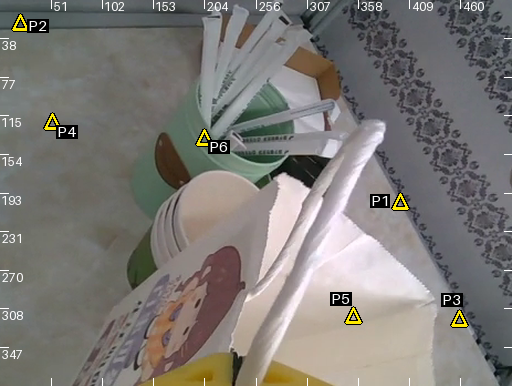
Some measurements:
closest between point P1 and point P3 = Point P3.
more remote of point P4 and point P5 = Point P4.
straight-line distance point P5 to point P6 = 19 centimeters.
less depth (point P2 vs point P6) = Point P6.
